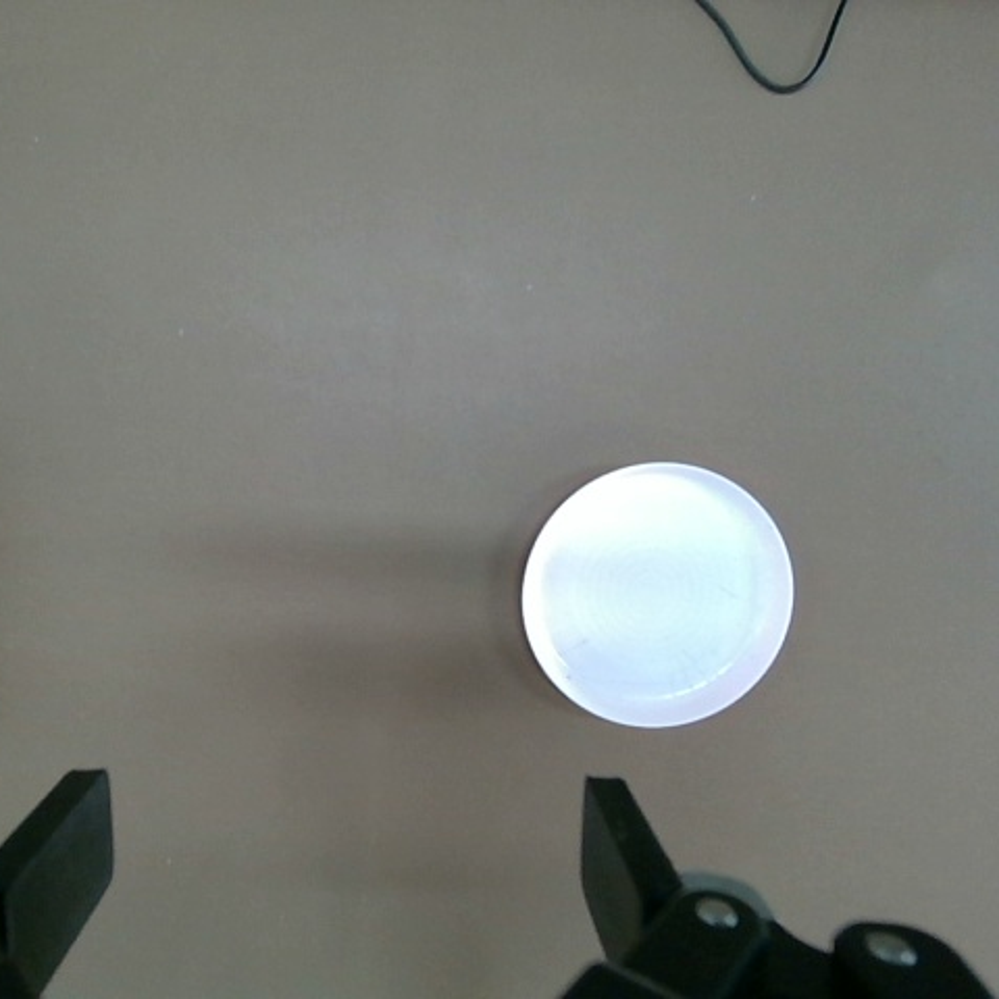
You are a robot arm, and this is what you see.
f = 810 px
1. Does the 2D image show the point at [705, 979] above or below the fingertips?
below
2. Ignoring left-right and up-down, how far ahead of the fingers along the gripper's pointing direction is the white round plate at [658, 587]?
39.5 centimetres
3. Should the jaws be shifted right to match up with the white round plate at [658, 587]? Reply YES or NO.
YES
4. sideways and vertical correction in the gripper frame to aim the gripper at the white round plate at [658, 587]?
right: 19.1 centimetres, down: 4.6 centimetres
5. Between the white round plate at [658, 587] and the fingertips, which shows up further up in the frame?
the white round plate at [658, 587]
